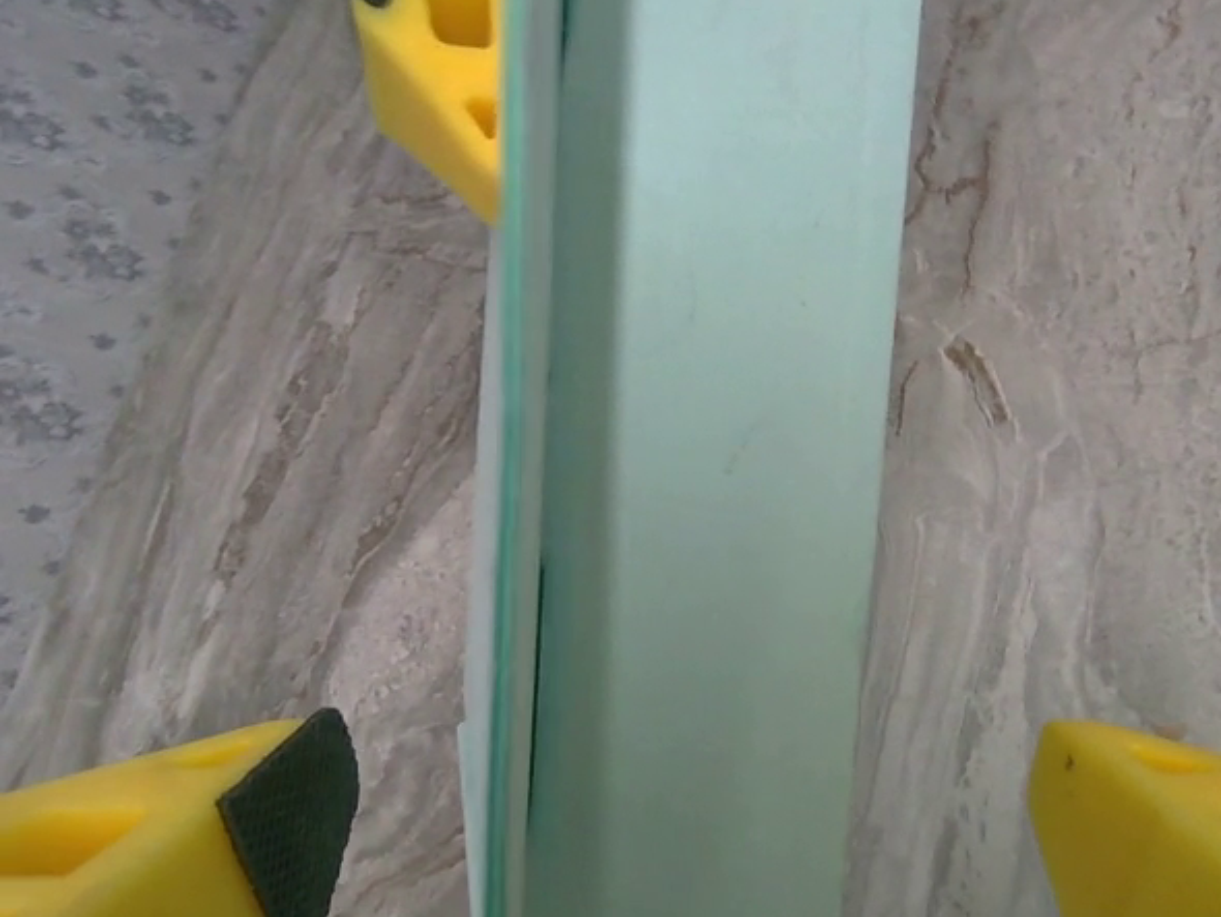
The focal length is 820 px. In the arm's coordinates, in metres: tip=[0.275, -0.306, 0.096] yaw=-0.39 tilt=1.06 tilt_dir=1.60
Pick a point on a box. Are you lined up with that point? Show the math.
Box: at (704, 483)
Spot straight below the gripper: (937, 809)
Error right in the image ≈ 0.019 m, ignoring height (the point only appears left of the landing spot because of the viewpoint)
Error up in the image ≈ 0.021 m
Image right, in the arm's axes = (cos(yaw), sin(yaw)) = (cos(-0.39), sin(-0.39)) = (0.925, -0.380)
Image up, in the arm's axes = (-sin(yaw), cos(yaw)) = (0.380, 0.925)
Move = error right × image right + error up × image up = 0.019 × (0.925, -0.380) + 0.021 × (0.380, 0.925) = (0.026, 0.012) m
Goal = tip + move = (0.275, -0.306) + (0.026, 0.012) = (0.301, -0.294) m
Distance to move = √(0.026² + 0.012²) = 0.029 m
Lined up (within 0.02 m)? 0.029 ≥ 0.02, so no
